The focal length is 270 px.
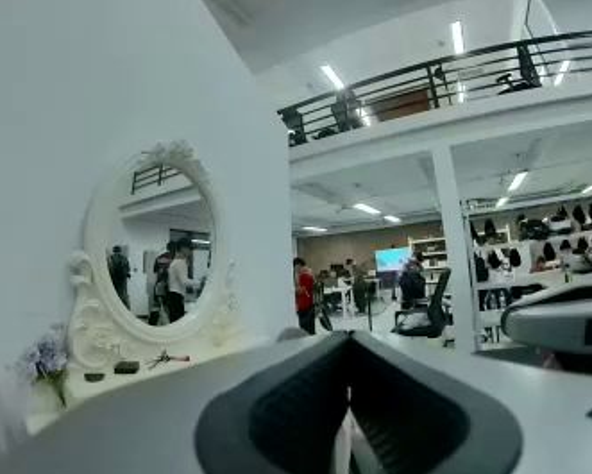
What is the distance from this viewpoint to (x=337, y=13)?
3268 mm

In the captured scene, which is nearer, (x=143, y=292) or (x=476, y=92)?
(x=143, y=292)

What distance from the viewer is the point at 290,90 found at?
5123 millimetres

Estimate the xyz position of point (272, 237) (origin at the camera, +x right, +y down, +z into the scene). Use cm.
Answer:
(-12.7, 0.1, 148.1)

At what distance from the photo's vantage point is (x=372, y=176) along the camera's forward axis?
3.636 meters

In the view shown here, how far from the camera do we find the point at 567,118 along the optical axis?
173.6cm

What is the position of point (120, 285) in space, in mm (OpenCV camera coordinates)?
(-558, 163, 816)

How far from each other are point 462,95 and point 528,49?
104.7cm

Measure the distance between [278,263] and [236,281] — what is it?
0.333 meters

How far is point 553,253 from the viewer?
2.168 metres

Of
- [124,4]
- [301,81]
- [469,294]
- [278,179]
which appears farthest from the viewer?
[301,81]

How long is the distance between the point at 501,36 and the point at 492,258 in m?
3.936

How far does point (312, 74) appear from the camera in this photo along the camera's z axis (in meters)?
4.711

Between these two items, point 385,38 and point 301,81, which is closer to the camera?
point 385,38

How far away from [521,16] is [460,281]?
4.208 meters

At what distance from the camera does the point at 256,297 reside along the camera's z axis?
1311mm

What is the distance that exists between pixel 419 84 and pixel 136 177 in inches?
132.27

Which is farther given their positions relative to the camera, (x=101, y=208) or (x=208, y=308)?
(x=208, y=308)

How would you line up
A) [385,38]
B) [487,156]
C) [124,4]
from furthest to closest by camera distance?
[385,38]
[487,156]
[124,4]

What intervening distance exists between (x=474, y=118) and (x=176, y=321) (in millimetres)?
3132

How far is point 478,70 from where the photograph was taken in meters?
2.446

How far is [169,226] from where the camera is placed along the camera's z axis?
990 mm

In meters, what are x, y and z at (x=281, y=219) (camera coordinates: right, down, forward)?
(-0.084, -0.102, 1.571)
